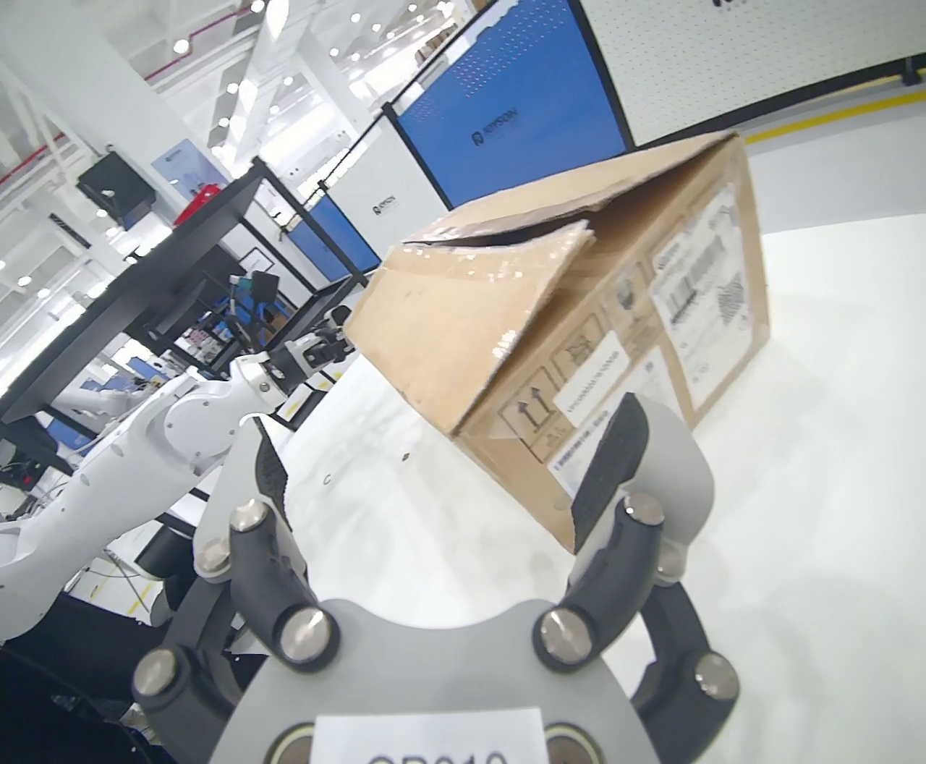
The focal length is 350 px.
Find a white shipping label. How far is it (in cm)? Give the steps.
Location: (587, 388)
Opposite edges: (565, 414), (621, 345)
Size in pixels = √((621 - 565)² + (414 - 345)²) = 89 px
Real size ≈ 5.3 cm
Distance = focal length × real size / size in pixels = 350 × 5.3 / 89 = 20.8 cm
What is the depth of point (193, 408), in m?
0.394
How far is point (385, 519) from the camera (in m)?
0.412
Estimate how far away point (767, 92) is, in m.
1.410
